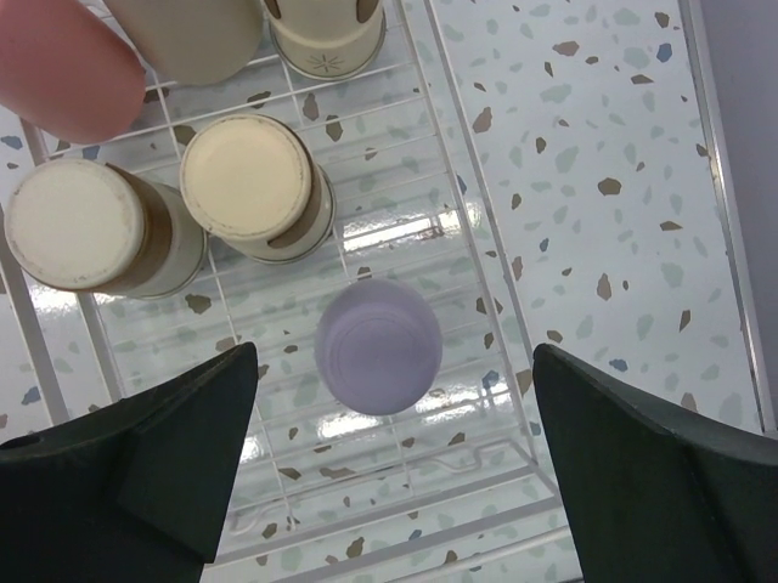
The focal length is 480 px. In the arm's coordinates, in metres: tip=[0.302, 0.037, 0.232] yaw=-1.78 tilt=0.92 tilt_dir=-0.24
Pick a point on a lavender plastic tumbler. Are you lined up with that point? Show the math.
Lavender plastic tumbler: at (379, 339)
Going straight down, the gripper lands at: (390, 345)
Offset right in the image ≈ -0.005 m
Offset up in the image ≈ 0.003 m
Image right, in the arm's axes = (cos(yaw), sin(yaw)) = (cos(-1.78), sin(-1.78)) = (-0.208, -0.978)
Image up, in the arm's axes = (-sin(yaw), cos(yaw)) = (0.978, -0.208)
Move = offset right * image right + offset up * image up = -0.005 * (-0.208, -0.978) + 0.003 * (0.978, -0.208) = (0.004, 0.004) m
Target = tip + move = (0.302, 0.037) + (0.004, 0.004) = (0.306, 0.041) m
Length of the move = sqrt(0.004^2 + 0.004^2) = 0.006 m
Lined up (within 0.02 m)? 0.006 < 0.02, so yes
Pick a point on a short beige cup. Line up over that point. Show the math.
Short beige cup: at (255, 188)
Going straight down, the gripper lands at: (390, 345)
Offset right in the image ≈ -0.066 m
Offset up in the image ≈ 0.076 m
Image right, in the arm's axes = (cos(yaw), sin(yaw)) = (cos(-1.78), sin(-1.78)) = (-0.208, -0.978)
Image up, in the arm's axes = (-sin(yaw), cos(yaw)) = (0.978, -0.208)
Move = offset right * image right + offset up * image up = -0.066 * (-0.208, -0.978) + 0.076 * (0.978, -0.208) = (0.088, 0.049) m
Target = tip + move = (0.302, 0.037) + (0.088, 0.049) = (0.390, 0.086) m
Length of the move = sqrt(0.088^2 + 0.049^2) = 0.101 m
Lined up before moving (within 0.02 m)? 0.101 >= 0.02, so no
